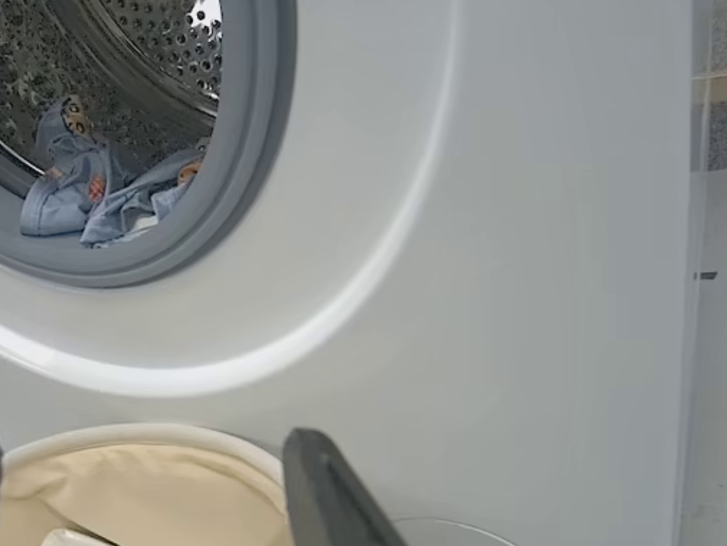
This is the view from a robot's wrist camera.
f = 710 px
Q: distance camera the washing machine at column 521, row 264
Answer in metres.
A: 0.325 meters.
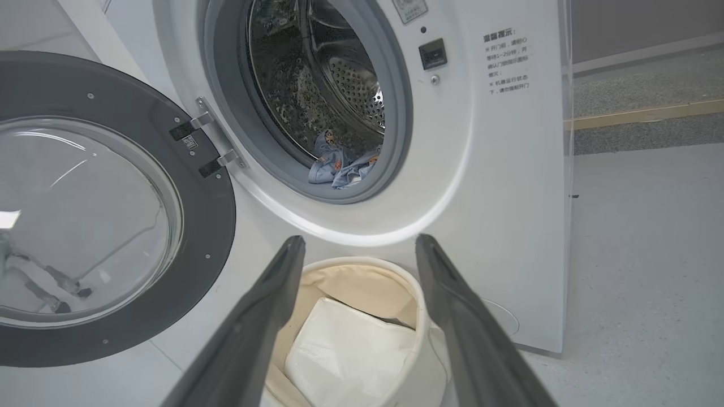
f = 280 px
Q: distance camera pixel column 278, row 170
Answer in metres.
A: 0.499 meters.
